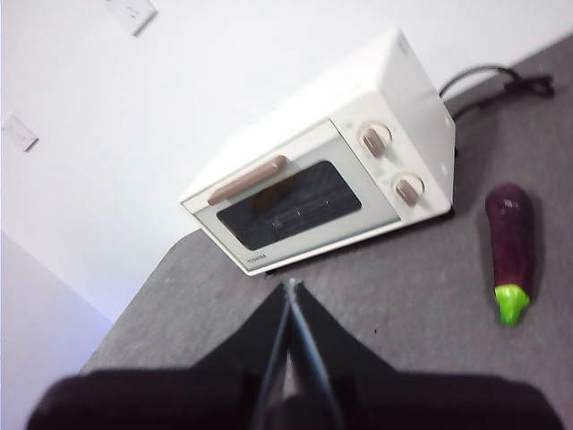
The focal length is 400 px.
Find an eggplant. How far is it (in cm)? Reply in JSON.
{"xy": [510, 246], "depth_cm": 37.8}
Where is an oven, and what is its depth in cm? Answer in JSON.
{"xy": [331, 171], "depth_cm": 49.7}
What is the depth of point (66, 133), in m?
1.072
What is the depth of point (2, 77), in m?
1.019
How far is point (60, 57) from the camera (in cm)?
94.8
